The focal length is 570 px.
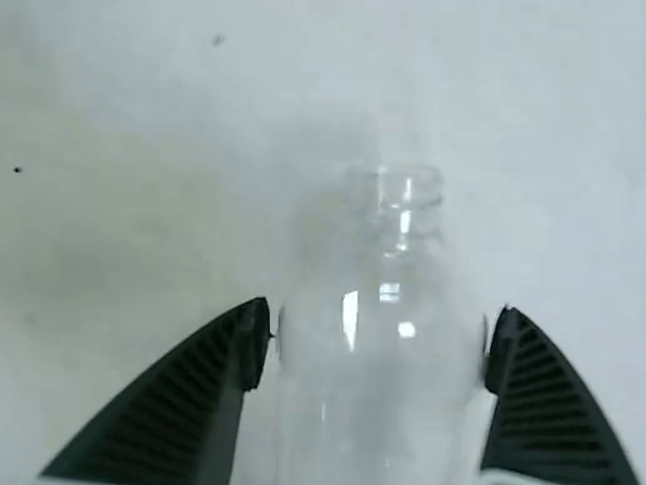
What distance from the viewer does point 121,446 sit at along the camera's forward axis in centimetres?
8.8

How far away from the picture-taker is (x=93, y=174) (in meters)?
0.123

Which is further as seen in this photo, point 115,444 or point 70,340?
point 70,340

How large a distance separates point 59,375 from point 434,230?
9.9 cm

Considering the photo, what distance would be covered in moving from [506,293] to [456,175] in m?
0.033

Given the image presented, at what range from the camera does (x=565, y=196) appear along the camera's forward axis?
0.135 metres

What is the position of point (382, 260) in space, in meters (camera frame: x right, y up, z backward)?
(0.014, -0.004, -0.131)

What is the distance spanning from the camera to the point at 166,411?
9.7cm

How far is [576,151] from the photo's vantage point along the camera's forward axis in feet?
0.433

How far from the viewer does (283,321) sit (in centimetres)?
13.4

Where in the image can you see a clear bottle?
(382, 365)

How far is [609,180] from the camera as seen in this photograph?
0.443ft

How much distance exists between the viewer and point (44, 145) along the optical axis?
0.394 ft

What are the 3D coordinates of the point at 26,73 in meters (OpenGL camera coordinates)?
(-0.061, 0.035, -0.115)

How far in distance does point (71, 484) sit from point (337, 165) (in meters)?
0.081

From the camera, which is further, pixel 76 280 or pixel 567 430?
pixel 76 280

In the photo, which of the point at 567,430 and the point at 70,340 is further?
the point at 70,340

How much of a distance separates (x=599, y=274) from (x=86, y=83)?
0.127 m
